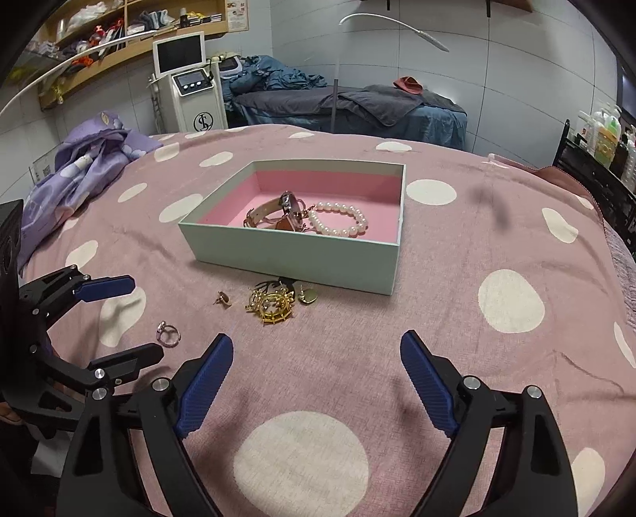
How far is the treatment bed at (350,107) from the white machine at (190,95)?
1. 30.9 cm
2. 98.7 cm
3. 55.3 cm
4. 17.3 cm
2.
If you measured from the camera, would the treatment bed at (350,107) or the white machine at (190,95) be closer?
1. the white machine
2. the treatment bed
2.
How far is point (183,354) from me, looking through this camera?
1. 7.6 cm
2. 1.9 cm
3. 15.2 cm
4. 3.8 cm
3.
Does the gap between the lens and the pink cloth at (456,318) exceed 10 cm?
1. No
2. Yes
2.
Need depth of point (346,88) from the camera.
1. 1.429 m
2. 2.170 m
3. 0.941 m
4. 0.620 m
1.
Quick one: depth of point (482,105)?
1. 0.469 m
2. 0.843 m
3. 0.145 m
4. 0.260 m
2.
